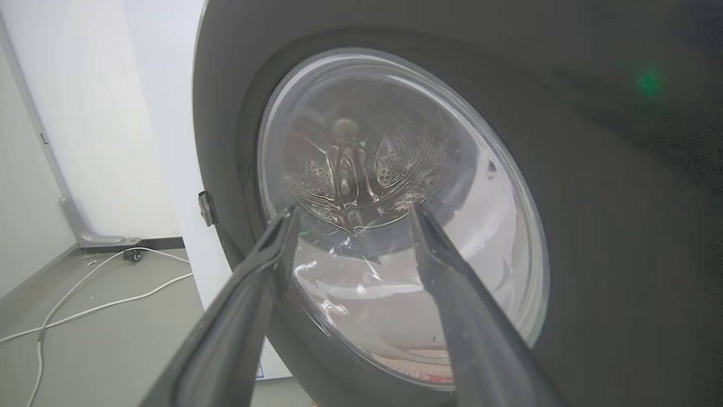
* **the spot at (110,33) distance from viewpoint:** 79 cm
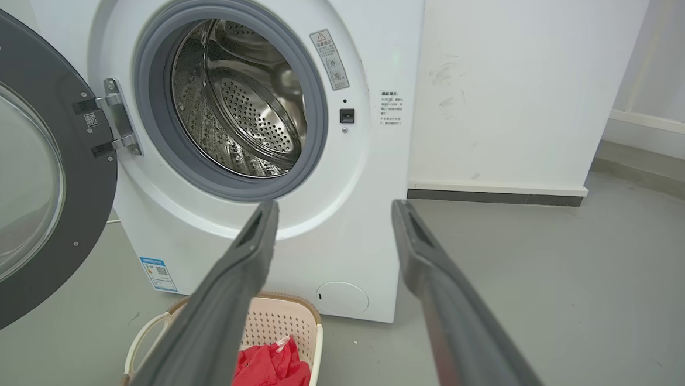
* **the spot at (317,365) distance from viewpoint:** 44 cm
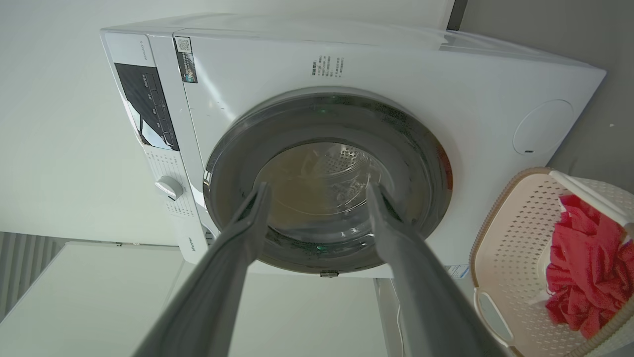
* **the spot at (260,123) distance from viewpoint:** 38 cm
